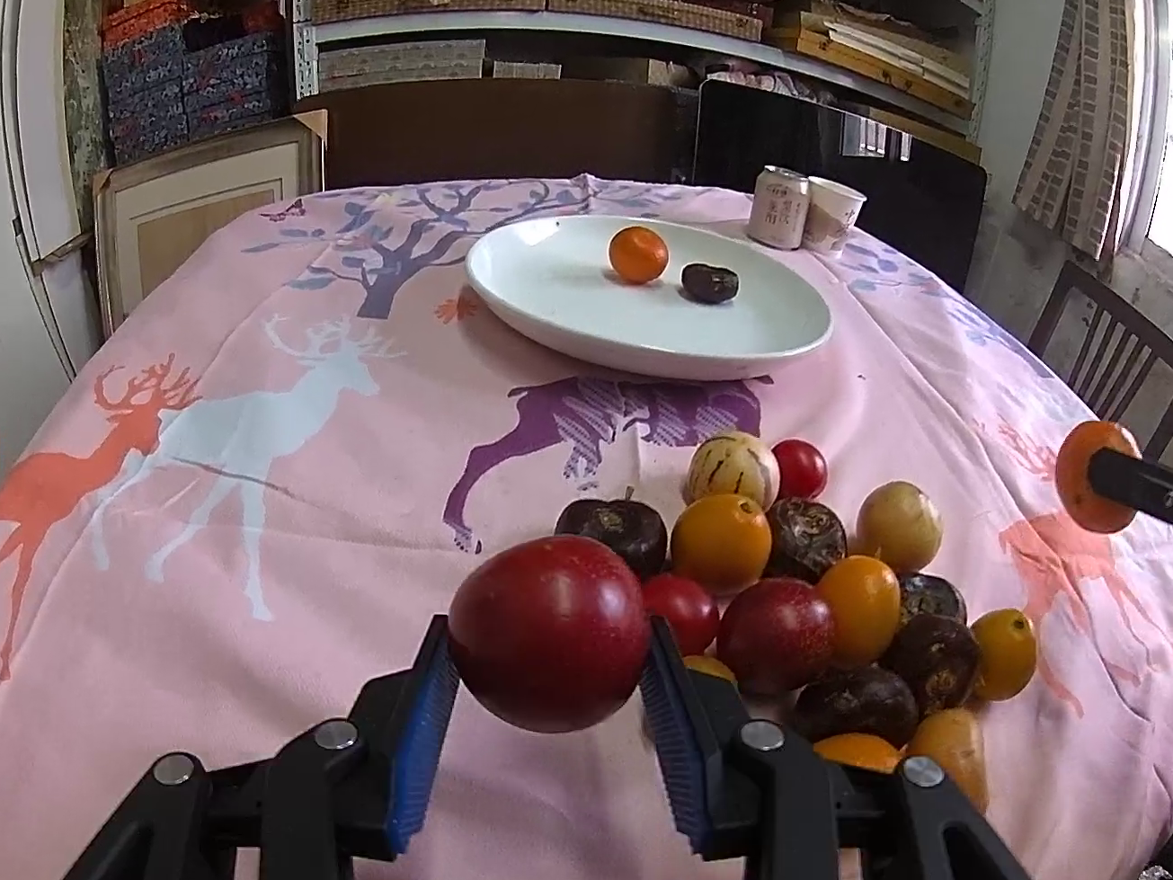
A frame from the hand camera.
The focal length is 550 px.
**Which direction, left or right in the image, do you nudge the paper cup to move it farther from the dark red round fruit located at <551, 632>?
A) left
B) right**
B) right

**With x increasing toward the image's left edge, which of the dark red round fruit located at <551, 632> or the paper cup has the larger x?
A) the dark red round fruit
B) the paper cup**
A) the dark red round fruit

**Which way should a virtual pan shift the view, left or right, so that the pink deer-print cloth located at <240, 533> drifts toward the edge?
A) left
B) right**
B) right

